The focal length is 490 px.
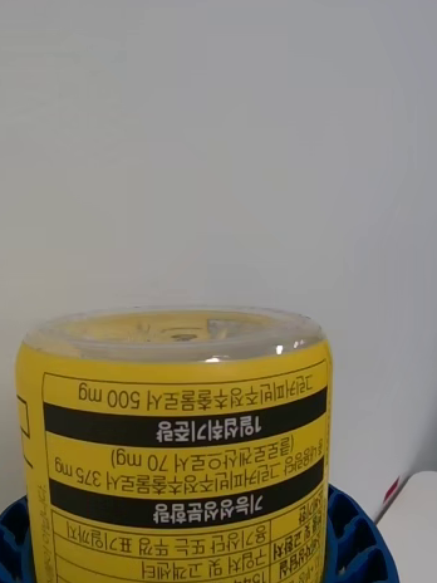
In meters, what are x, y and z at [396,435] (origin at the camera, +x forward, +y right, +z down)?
(0.516, 0.185, 0.151)

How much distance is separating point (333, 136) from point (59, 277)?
0.567 feet

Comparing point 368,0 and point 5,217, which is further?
point 368,0

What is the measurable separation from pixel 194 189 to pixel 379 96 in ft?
0.517

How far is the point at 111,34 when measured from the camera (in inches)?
6.01

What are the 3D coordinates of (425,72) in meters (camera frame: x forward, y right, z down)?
(0.332, 0.130, -0.138)

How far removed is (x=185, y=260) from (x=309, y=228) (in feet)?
0.316

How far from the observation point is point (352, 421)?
41.0 cm

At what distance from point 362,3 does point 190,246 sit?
15.6cm

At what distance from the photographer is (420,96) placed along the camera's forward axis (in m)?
0.337

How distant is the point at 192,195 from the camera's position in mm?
198

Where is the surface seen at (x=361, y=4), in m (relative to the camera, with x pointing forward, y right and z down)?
(0.256, 0.069, -0.139)

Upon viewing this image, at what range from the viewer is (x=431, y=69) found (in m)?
0.340

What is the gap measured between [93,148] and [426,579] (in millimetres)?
603

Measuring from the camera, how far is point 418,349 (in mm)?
490

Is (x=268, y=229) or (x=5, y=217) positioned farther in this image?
(x=268, y=229)

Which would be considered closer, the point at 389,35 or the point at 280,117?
the point at 280,117

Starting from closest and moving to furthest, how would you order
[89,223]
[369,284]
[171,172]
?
[89,223]
[171,172]
[369,284]

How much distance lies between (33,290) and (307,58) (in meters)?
0.164

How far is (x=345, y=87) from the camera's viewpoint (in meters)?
0.265

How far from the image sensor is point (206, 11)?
0.591 ft

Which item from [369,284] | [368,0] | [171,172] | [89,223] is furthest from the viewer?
[369,284]

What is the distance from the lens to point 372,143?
303mm
